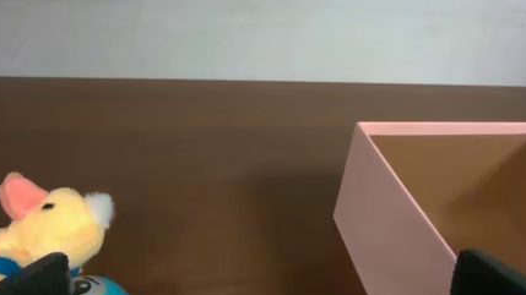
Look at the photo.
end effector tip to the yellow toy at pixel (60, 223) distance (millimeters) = 188
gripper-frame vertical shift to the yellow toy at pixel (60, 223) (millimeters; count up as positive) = -81
